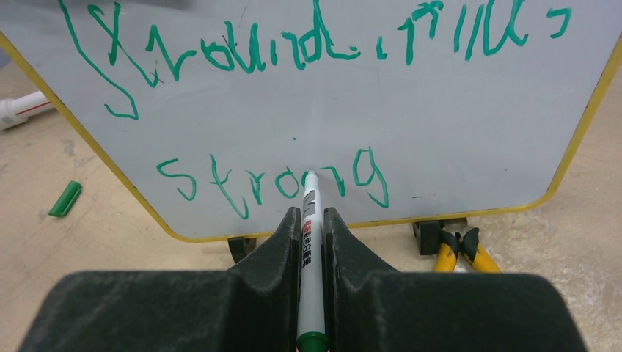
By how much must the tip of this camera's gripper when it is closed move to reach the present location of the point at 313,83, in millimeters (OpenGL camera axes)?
(0, 78, -23)

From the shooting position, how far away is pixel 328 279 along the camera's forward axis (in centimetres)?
10.9

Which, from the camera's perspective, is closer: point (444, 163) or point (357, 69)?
point (357, 69)

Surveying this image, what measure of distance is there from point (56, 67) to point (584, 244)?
0.36 meters

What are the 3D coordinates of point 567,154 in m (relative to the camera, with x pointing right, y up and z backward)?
(0.155, 0.016, -0.195)

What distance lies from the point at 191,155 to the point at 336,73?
109 mm

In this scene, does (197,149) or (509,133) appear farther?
(197,149)

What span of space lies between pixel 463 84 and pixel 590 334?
15.8 cm

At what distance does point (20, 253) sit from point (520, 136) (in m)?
0.46

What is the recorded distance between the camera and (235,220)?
252 mm

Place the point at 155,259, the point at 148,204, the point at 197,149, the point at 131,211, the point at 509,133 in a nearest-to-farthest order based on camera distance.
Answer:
the point at 509,133 → the point at 197,149 → the point at 148,204 → the point at 155,259 → the point at 131,211

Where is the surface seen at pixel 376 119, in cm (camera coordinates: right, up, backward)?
(3.5, 3.5, -18.5)

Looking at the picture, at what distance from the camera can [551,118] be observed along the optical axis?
0.18 meters

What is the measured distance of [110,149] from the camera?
0.679 feet

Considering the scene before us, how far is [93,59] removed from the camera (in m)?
0.17

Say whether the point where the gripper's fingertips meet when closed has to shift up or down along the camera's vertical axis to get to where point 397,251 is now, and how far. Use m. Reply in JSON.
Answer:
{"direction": "down", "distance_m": 0.031}

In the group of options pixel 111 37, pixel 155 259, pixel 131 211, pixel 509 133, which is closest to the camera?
pixel 111 37

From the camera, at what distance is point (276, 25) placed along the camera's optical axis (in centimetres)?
15.1

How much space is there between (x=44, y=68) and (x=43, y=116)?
370 millimetres

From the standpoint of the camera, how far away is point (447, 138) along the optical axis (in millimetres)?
191

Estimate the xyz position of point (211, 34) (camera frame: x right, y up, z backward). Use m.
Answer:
(-0.052, 0.072, -0.156)

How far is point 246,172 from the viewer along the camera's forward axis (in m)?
0.22

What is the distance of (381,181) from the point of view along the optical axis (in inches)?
8.59

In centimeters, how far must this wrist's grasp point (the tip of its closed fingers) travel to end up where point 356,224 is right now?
10.9

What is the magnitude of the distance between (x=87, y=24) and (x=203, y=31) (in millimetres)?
56

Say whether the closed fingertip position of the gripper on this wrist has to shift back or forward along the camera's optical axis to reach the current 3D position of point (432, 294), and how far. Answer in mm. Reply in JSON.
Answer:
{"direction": "back", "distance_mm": 112}
